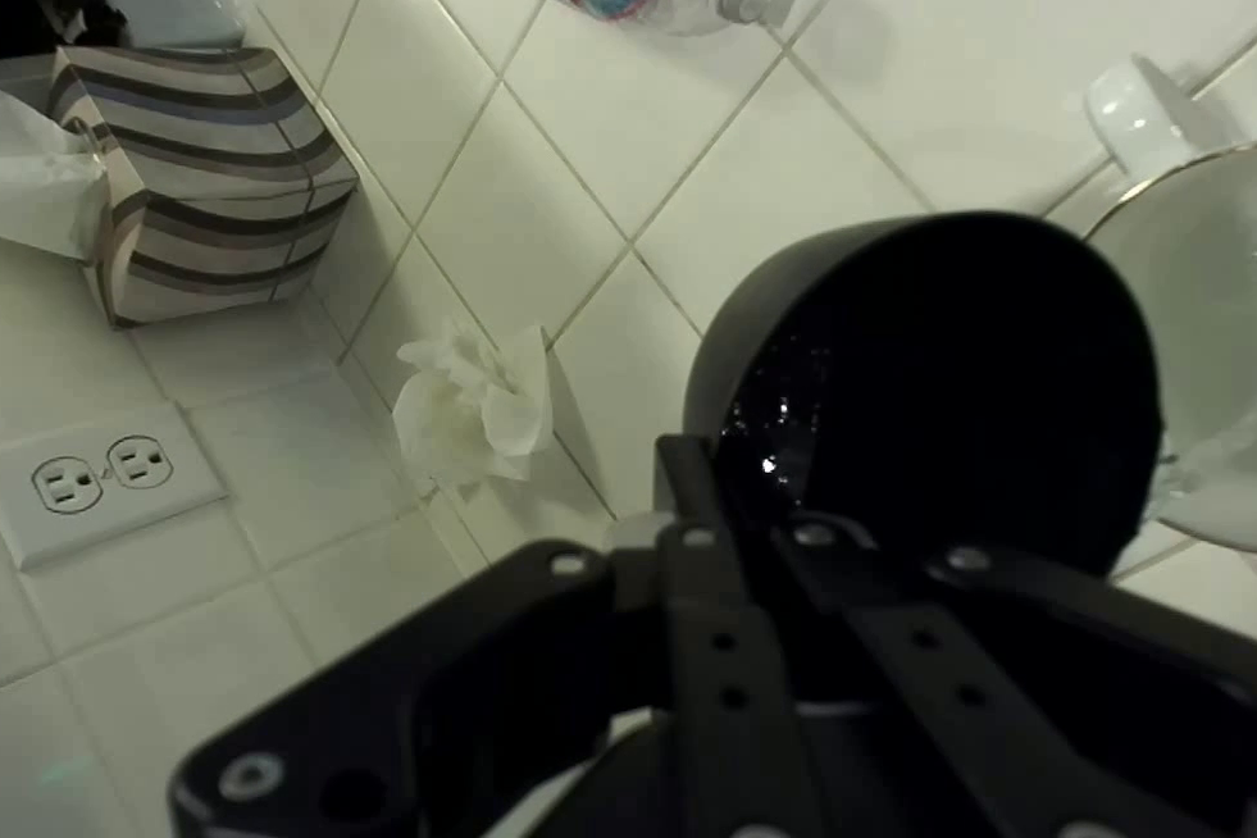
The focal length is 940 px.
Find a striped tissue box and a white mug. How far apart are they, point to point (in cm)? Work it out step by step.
Striped tissue box: at (230, 169), depth ≈ 51.2 cm
White mug: at (1226, 240), depth ≈ 20.9 cm
Offset in the image plane ≈ 33.3 cm
Depth offset = 51.2 − 20.9 = 30.3 cm
Total distance = √(offset in the image plane² + depth offset²) = √(33.3² + 30.3²) = 45.0 cm
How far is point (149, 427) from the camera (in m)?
0.533
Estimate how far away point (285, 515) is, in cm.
55.1
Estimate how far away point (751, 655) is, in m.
0.095
